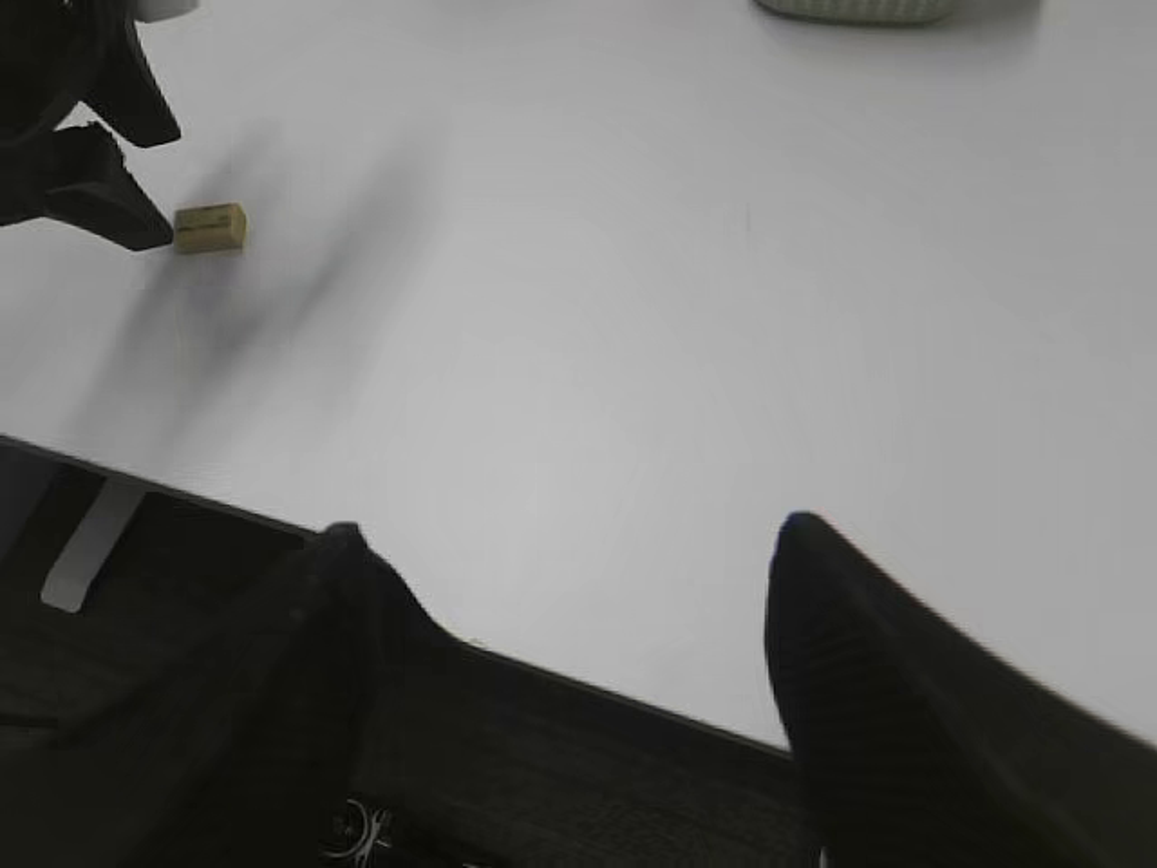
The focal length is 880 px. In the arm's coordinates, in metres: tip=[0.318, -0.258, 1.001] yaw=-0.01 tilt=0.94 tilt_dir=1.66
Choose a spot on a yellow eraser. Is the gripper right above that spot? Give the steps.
Yellow eraser: pixel (214, 226)
Where the gripper would land: (643, 776)
Gap right in the image: about -0.201 m
Gap up in the image: about 0.257 m
Image right, in the arm's axes = (cos(yaw), sin(yaw)) = (cos(-0.01), sin(-0.01)) = (1.000, -0.010)
Image up, in the arm's axes = (-sin(yaw), cos(yaw)) = (0.010, 1.000)
Move = gap right * image right + gap up * image up = -0.201 * (1.000, -0.010) + 0.257 * (0.010, 1.000) = (-0.198, 0.259) m
Goal = tip + move = (0.318, -0.258) + (-0.198, 0.259) = (0.120, 0.001) m
Distance to move = sqrt((-0.198)^2 + 0.259^2) = 0.326 m
Lined up (within 0.02 m)? 0.326 >= 0.02, so no
